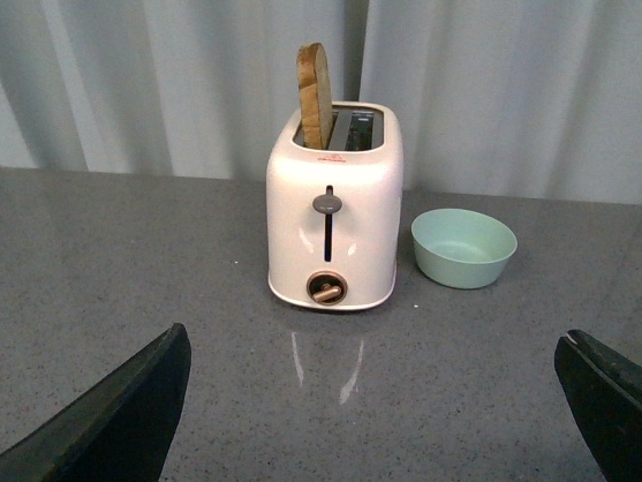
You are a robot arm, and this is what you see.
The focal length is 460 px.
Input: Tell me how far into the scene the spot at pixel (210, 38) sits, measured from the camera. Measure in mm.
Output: 650 millimeters
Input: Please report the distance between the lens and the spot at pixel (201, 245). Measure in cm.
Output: 59.2 centimeters
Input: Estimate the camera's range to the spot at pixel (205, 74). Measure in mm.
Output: 671 millimeters
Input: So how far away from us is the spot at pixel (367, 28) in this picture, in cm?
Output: 59.6 centimeters
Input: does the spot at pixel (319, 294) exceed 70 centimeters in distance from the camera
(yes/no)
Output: no
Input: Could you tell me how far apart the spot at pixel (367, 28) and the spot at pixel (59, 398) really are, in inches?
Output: 21.1 inches
